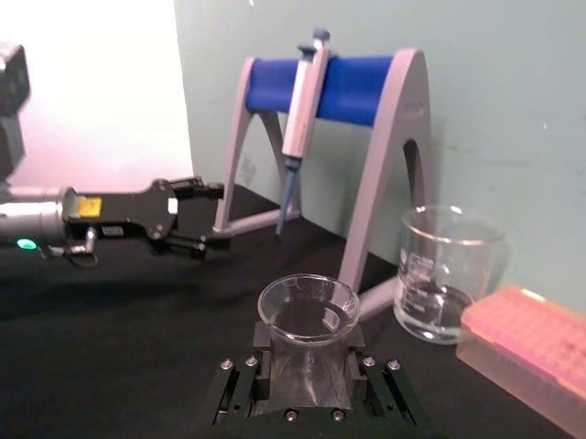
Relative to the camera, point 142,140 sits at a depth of 102 centimetres.
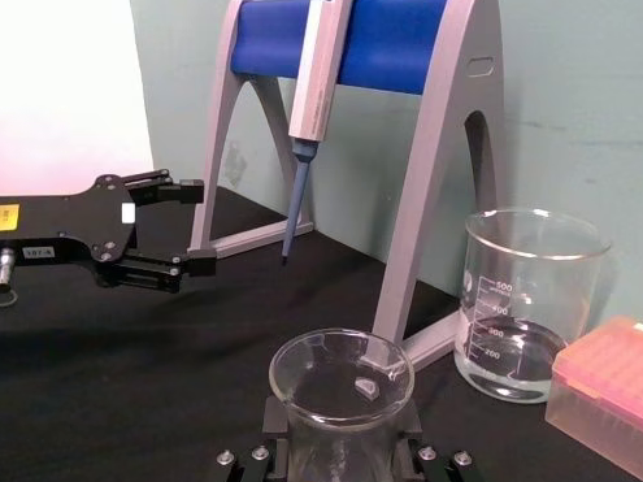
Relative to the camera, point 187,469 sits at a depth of 30 centimetres.
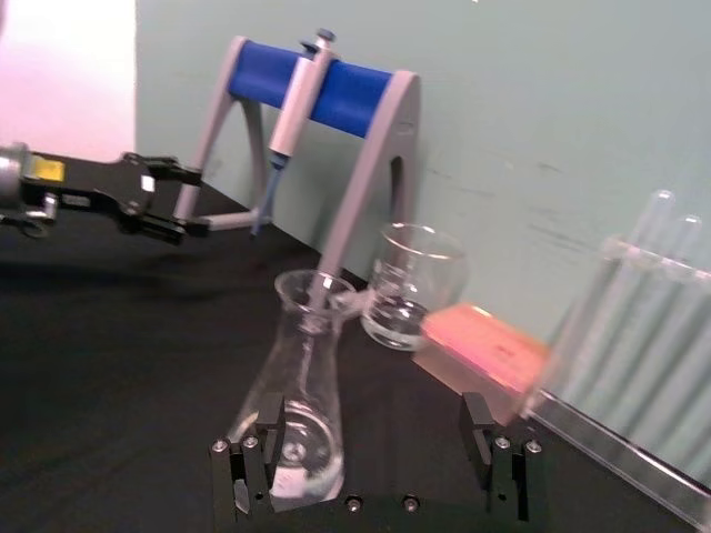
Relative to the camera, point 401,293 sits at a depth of 46 centimetres.
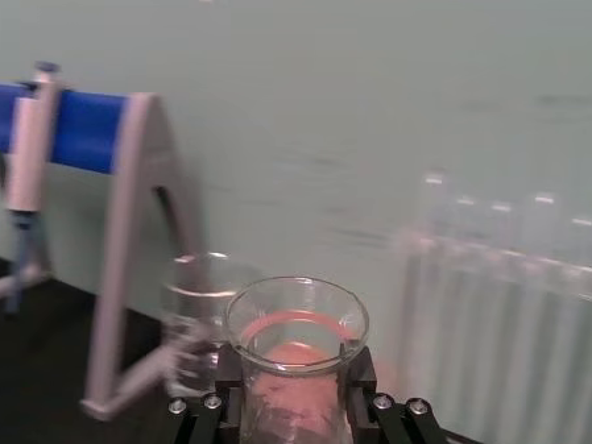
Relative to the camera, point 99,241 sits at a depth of 64 centimetres.
